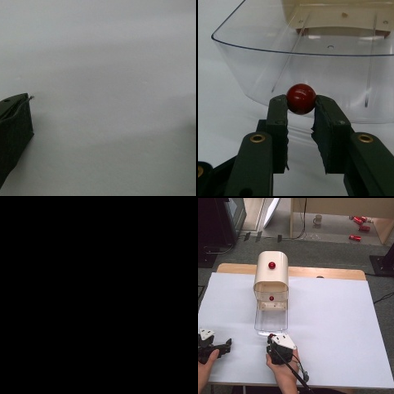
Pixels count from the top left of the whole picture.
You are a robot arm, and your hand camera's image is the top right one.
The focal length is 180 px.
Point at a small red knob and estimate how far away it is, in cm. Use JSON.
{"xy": [301, 98], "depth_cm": 9.4}
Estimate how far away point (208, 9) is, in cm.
35.3
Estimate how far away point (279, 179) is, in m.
0.130
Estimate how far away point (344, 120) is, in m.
0.075
